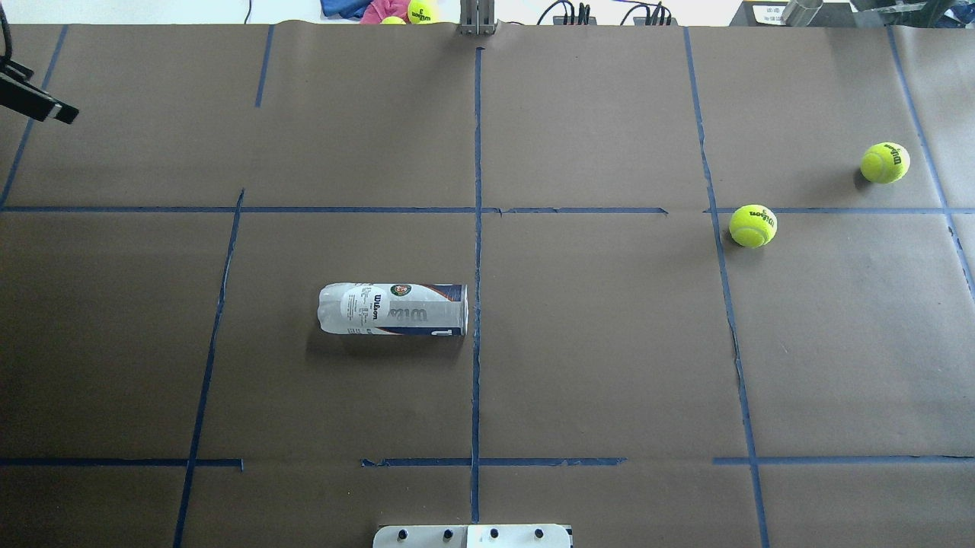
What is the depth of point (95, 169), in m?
0.919
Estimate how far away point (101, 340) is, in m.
0.814
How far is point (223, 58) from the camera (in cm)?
100.4
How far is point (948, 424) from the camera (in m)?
0.784
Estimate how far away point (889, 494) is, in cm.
74.6
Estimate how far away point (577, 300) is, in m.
0.846
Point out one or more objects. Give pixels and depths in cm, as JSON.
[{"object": "yellow tennis ball", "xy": [753, 225], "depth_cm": 82.4}, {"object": "clear tennis ball can", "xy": [344, 307], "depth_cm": 76.2}, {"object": "silver metal cup", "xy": [798, 13], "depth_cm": 107.6}, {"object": "yellow tennis ball", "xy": [886, 161], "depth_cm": 87.2}, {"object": "yellow tennis ball on cloth", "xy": [420, 12], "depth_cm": 111.7}, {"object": "pink cloth", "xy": [377, 11], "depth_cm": 115.8}]
